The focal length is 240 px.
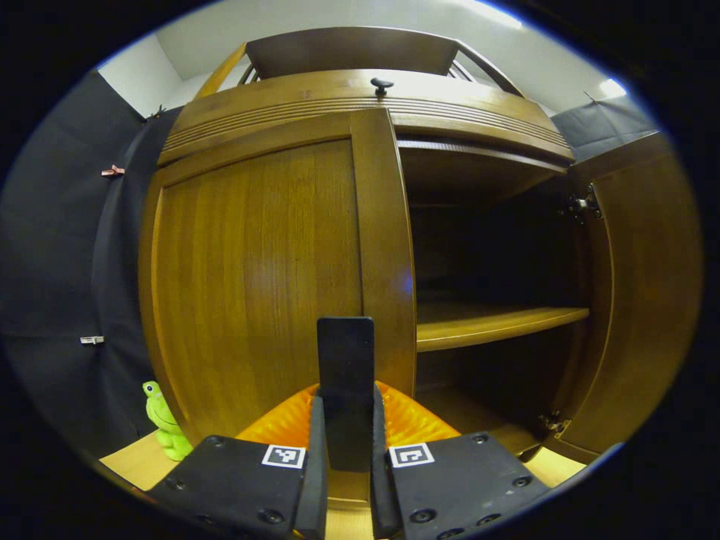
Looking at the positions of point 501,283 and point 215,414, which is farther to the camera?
point 501,283

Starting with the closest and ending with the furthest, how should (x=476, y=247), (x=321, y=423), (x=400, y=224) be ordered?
(x=321, y=423)
(x=400, y=224)
(x=476, y=247)

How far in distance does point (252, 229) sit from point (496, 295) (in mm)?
492

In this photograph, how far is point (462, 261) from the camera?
0.62m

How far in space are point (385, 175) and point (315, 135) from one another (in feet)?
0.28

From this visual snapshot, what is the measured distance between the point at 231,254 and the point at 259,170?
0.09 meters

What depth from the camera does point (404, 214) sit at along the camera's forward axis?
0.17m

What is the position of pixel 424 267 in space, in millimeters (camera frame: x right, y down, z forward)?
(172, -8, 616)

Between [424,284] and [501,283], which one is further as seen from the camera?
[424,284]

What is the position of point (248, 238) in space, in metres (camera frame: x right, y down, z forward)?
(-0.095, -0.031, 0.188)

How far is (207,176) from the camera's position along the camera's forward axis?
0.19 m

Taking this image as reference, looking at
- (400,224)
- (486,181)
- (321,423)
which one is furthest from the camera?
(486,181)

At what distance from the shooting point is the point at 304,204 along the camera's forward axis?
186mm

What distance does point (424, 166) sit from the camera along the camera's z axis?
0.931 ft

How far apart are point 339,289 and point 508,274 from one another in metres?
0.40

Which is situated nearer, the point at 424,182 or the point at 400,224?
the point at 400,224

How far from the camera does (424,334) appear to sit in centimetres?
24.2

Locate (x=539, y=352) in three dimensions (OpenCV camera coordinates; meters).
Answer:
(0.308, 0.154, 0.299)

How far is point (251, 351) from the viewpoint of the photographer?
0.602 ft

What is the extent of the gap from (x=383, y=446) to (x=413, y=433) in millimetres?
16

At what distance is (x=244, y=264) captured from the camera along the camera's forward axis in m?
0.19

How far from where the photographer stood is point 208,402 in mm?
184

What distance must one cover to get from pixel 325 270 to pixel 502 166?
0.28 m
